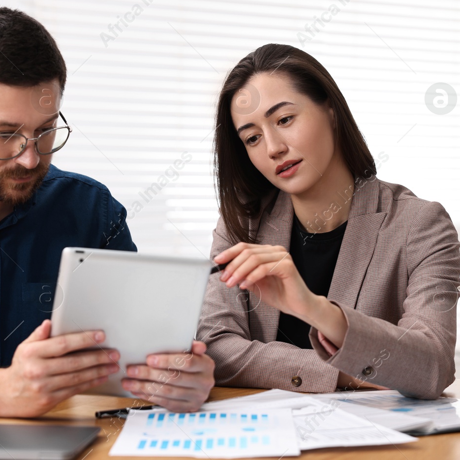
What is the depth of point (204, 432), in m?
0.93
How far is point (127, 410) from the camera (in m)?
1.06
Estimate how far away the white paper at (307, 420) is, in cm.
99.3
